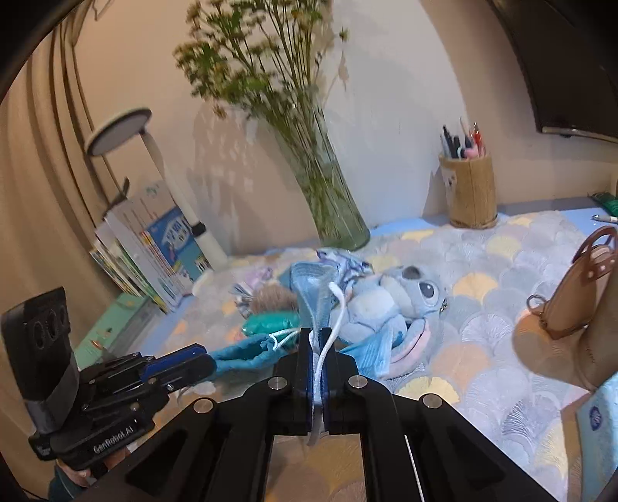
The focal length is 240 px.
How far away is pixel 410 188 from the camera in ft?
1.307

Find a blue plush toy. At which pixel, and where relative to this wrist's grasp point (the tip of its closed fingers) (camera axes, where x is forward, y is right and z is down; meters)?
(390, 305), offset (0.093, 0.076, -0.005)

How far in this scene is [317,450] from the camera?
0.548 ft

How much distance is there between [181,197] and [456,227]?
0.573 metres

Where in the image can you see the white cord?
[337, 324]

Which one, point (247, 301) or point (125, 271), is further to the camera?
point (125, 271)

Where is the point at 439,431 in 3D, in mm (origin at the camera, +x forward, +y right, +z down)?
(47, 35, 43)

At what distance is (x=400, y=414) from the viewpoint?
2.40 inches

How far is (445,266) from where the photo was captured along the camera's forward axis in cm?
28.3

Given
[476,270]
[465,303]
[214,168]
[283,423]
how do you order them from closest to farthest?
1. [283,423]
2. [465,303]
3. [476,270]
4. [214,168]

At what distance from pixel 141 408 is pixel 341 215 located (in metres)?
0.398

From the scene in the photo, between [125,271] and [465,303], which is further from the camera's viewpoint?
[125,271]

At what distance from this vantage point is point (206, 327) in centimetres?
39.5

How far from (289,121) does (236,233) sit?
0.347 metres

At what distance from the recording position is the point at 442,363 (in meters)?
0.187

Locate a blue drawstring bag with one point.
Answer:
(309, 294)

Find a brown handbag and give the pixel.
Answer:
[579,301]

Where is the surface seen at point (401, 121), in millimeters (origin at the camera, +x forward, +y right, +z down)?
(325, 153, -260)

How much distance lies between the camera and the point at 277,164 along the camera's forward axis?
1.453ft

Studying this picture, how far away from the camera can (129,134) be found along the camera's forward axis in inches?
12.79

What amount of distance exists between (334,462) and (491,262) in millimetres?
292
